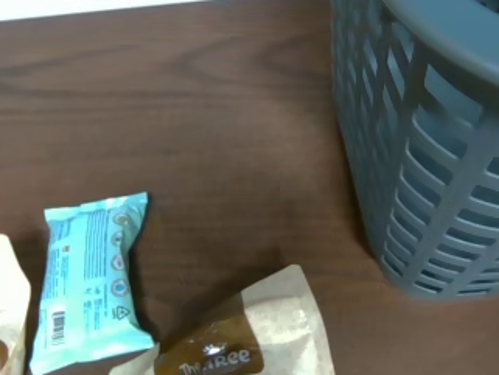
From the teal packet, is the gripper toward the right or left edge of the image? right
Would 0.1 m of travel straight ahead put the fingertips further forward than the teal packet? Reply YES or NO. NO
